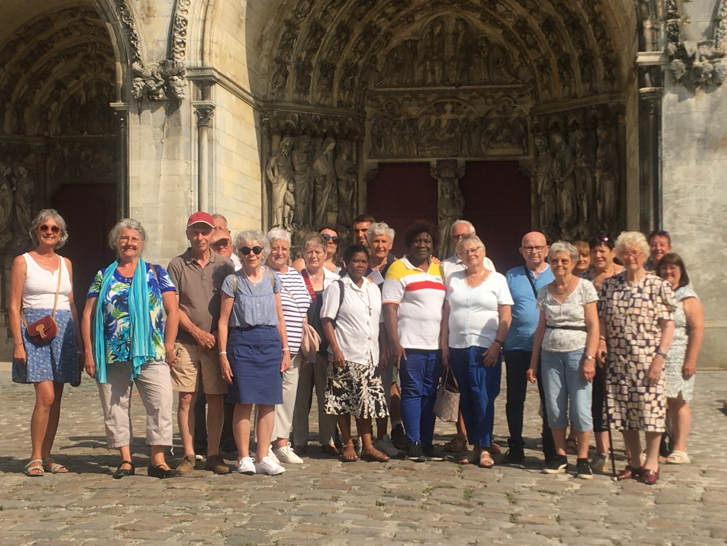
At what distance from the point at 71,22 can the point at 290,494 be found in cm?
1320

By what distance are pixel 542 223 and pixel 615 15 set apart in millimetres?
3228

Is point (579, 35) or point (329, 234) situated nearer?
point (329, 234)

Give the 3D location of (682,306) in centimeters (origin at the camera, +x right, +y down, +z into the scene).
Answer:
(207, 22, 638)

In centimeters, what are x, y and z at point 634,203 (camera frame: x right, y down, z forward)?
(351, -90, 1273)

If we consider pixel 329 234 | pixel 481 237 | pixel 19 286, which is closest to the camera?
pixel 19 286

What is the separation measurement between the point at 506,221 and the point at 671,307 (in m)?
10.1

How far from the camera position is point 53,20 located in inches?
649

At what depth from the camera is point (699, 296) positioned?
11.6m

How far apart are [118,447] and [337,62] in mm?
10170

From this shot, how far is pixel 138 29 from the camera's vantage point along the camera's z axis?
1273 centimetres

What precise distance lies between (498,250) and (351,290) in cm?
952

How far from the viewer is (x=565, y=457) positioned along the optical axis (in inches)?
245

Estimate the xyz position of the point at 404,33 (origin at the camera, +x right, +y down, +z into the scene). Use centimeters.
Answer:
(67, -386, 1583)

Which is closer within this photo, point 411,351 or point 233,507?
point 233,507

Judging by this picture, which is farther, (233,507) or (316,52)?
(316,52)

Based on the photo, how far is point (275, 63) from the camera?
1437 cm

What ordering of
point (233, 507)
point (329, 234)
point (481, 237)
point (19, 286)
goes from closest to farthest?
1. point (233, 507)
2. point (19, 286)
3. point (329, 234)
4. point (481, 237)

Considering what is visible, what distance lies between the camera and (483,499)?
17.5 feet

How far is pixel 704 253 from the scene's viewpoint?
38.1 feet

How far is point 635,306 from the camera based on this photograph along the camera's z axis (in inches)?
235

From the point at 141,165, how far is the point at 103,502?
8.07 metres

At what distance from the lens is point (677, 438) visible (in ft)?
21.1
